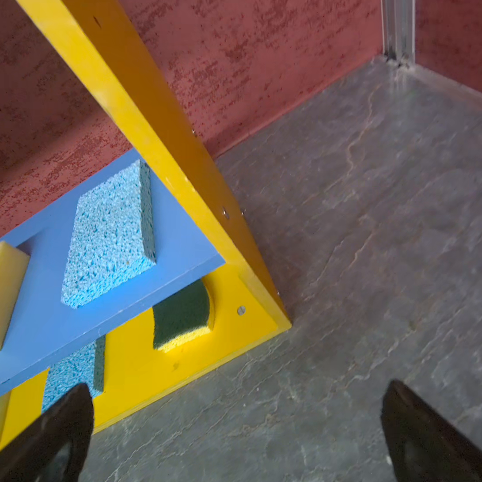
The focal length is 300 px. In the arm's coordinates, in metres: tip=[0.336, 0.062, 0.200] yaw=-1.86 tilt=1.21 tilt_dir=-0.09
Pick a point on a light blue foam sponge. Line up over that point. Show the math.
Light blue foam sponge: pixel (80, 367)
Going straight down, the gripper lands at: (345, 455)
Offset right in the picture ≈ -0.277 m
Offset up in the picture ≈ 0.091 m
Picture right, in the arm's axes = (cos(yaw), sin(yaw)) = (cos(-1.86), sin(-1.86)) = (-0.285, -0.958)
Picture up, in the arm's axes = (-sin(yaw), cos(yaw)) = (0.958, -0.285)
Move = offset right × picture right + offset up × picture up = -0.277 × (-0.285, -0.958) + 0.091 × (0.958, -0.285) = (0.166, 0.239) m
Goal = tip + move = (0.336, 0.062) + (0.166, 0.239) = (0.502, 0.301) m
Distance to move = √(0.166² + 0.239²) = 0.291 m
Lined up before the move (within 0.02 m)? 0.291 ≥ 0.02, so no
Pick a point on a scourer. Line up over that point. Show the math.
Scourer: pixel (112, 242)
Going straight down, the gripper lands at: (345, 455)
Offset right in the picture ≈ -0.116 m
Offset up in the picture ≈ 0.122 m
Picture right, in the arm's axes = (cos(yaw), sin(yaw)) = (cos(-1.86), sin(-1.86)) = (-0.285, -0.958)
Picture up, in the arm's axes = (-sin(yaw), cos(yaw)) = (0.958, -0.285)
Move = offset right × picture right + offset up × picture up = -0.116 × (-0.285, -0.958) + 0.122 × (0.958, -0.285) = (0.150, 0.076) m
Goal = tip + move = (0.336, 0.062) + (0.150, 0.076) = (0.486, 0.138) m
Distance to move = √(0.150² + 0.076²) = 0.168 m
Lined up before the move (within 0.02 m)? 0.168 ≥ 0.02, so no
